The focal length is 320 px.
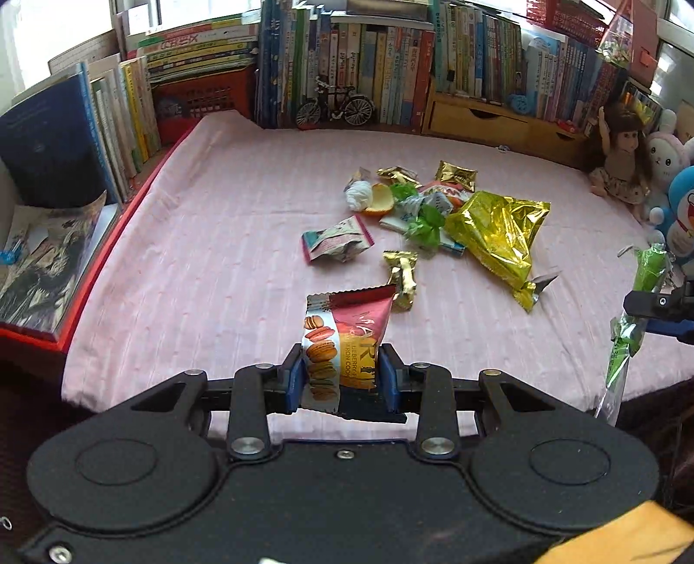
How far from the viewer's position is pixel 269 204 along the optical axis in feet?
1.465

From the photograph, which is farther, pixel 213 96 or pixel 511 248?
pixel 213 96

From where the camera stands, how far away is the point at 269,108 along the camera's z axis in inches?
23.43

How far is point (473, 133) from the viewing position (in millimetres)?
630

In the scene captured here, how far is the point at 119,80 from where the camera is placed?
1.249ft

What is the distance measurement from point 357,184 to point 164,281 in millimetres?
285

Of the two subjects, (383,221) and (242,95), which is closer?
(383,221)

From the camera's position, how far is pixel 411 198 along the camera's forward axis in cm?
41.6

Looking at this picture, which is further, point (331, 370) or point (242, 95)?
point (242, 95)

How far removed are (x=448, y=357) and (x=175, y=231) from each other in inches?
14.95

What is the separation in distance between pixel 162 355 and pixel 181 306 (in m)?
0.063

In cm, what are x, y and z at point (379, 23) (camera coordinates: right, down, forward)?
(6.7, -48.0, 48.3)

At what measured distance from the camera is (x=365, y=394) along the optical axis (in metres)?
0.133

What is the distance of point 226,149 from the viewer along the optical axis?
544 millimetres

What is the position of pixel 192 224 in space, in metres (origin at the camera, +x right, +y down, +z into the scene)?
(-0.211, -0.068, 0.413)

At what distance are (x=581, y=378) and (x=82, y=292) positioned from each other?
1.914ft

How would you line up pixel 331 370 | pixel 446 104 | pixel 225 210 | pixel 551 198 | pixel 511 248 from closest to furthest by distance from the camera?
pixel 331 370 → pixel 511 248 → pixel 225 210 → pixel 551 198 → pixel 446 104

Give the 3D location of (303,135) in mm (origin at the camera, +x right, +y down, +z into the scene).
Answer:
(-82, -273, 596)

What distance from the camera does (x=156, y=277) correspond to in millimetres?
350

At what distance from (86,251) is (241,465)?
397 mm

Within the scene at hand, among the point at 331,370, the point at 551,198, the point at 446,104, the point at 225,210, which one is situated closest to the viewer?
the point at 331,370

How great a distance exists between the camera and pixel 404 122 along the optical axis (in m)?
0.662

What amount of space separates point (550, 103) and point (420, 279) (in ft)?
1.947
